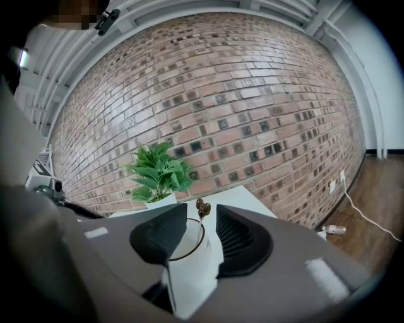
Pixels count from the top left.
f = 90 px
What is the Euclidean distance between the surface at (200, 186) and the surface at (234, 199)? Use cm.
16.4 cm.
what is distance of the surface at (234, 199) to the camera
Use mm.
321 mm.
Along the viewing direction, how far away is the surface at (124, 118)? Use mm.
427 mm.
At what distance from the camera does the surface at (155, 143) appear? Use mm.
425 mm.
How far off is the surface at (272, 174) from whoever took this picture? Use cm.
40.4 cm.
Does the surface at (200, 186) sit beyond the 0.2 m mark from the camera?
Yes.
